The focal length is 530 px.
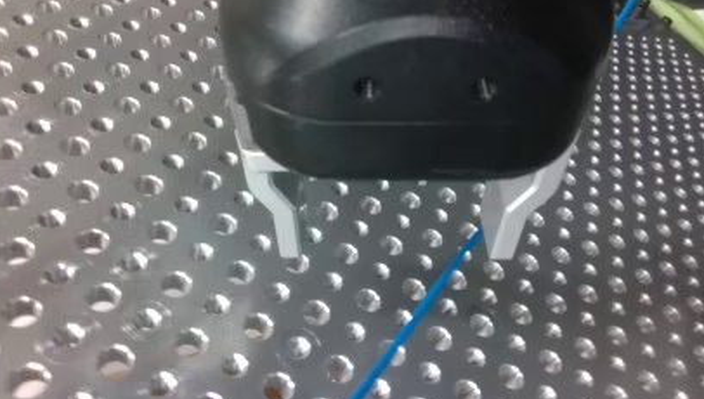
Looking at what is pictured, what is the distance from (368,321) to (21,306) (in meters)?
0.101

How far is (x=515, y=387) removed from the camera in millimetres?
180

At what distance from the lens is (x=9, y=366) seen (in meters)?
0.133

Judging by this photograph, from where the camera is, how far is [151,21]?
0.238 meters

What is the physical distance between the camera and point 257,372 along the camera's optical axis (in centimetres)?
15.3

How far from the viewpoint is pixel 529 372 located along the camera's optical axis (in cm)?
18.6

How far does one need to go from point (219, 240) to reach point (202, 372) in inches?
1.80

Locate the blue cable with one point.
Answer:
(418, 313)

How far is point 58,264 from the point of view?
0.154m

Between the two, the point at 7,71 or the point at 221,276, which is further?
the point at 7,71

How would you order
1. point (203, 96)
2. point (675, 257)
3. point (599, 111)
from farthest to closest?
point (599, 111)
point (675, 257)
point (203, 96)

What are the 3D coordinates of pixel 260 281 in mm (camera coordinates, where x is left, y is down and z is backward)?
(30, 27, -172)

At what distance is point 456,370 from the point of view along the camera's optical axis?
17.6cm

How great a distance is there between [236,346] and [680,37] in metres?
0.493

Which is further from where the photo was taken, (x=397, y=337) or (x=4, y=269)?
(x=397, y=337)

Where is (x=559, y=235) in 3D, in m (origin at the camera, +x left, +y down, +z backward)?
(-0.095, 0.016, -0.240)

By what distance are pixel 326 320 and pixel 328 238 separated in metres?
0.033

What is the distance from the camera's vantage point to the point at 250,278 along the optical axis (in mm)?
172
